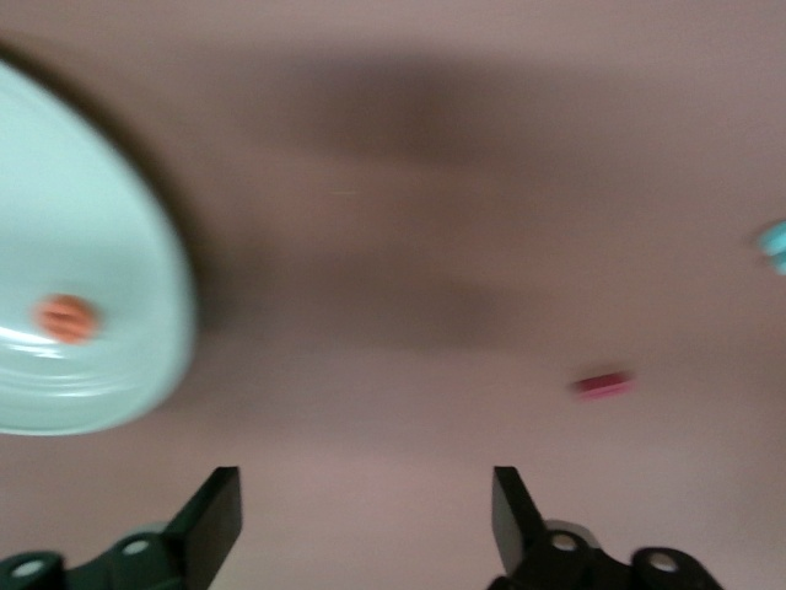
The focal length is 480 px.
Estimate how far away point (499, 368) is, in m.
0.26
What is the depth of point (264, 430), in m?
0.29
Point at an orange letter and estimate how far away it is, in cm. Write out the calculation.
Location: (64, 317)
Edges: (36, 319), (96, 319)
Size in the image = 96 - 36 = 60 px
Actual size: about 3.1 cm
Depth = focal length * actual size / size in the image = 480 * 3.1 / 60 = 24.8 cm
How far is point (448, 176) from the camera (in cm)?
20.4
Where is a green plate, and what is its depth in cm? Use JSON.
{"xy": [75, 210], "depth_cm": 20.5}
